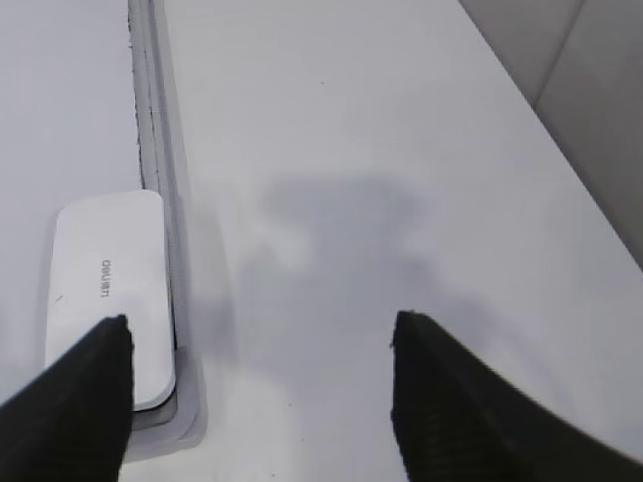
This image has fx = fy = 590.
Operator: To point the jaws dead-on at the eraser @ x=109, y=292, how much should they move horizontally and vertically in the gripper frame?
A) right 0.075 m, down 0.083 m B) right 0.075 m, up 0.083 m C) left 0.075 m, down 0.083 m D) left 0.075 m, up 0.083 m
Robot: C
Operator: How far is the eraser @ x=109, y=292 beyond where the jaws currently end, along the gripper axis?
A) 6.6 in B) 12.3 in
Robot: A
